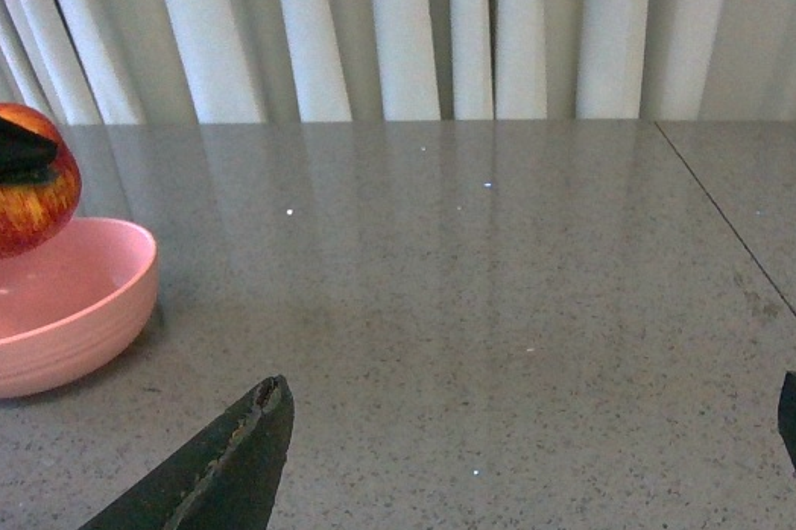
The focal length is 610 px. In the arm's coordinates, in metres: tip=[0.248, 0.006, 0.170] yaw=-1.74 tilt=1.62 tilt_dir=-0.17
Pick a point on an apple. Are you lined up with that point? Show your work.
Apple: pixel (23, 216)
Going straight down, the gripper lands: below the picture
Error right in the picture ≈ -0.179 m
Error up in the picture ≈ 0.130 m
Picture right, in the arm's axes = (cos(yaw), sin(yaw)) = (cos(-1.74), sin(-1.74)) = (-0.168, -0.986)
Picture up, in the arm's axes = (-sin(yaw), cos(yaw)) = (0.986, -0.168)
Move = error right × picture right + error up × picture up = -0.179 × (-0.168, -0.986) + 0.130 × (0.986, -0.168) = (0.158, 0.155) m
Target = tip + move = (0.248, 0.006) + (0.158, 0.155) = (0.406, 0.161) m
Distance to move = √(0.158² + 0.155²) = 0.221 m
Lined up (within 0.02 m)? 0.221 ≥ 0.02, so no
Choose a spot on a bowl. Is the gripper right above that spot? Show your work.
Bowl: pixel (61, 280)
Going straight down, the gripper lands: below the picture
Error right in the picture ≈ -0.268 m
Error up in the picture ≈ 0.245 m
Picture right, in the arm's axes = (cos(yaw), sin(yaw)) = (cos(-1.74), sin(-1.74)) = (-0.168, -0.986)
Picture up, in the arm's axes = (-sin(yaw), cos(yaw)) = (0.986, -0.168)
Move = error right × picture right + error up × picture up = -0.268 × (-0.168, -0.986) + 0.245 × (0.986, -0.168) = (0.287, 0.223) m
Target = tip + move = (0.248, 0.006) + (0.287, 0.223) = (0.535, 0.229) m
Distance to move = √(0.287² + 0.223²) = 0.363 m
Lined up (within 0.02 m)? 0.363 ≥ 0.02, so no
